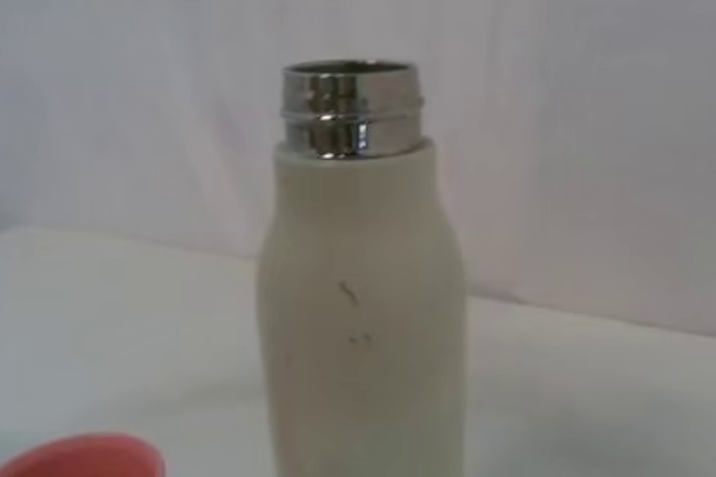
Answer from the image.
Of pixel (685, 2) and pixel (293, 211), pixel (685, 2) is higher.
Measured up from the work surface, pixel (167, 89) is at 164 mm.
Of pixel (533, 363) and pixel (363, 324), pixel (533, 363) is lower.
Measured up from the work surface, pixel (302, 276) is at 171 mm.
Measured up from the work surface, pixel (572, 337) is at 0 mm.
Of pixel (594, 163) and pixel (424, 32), pixel (424, 32) is higher.
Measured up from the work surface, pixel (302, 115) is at 213 mm.
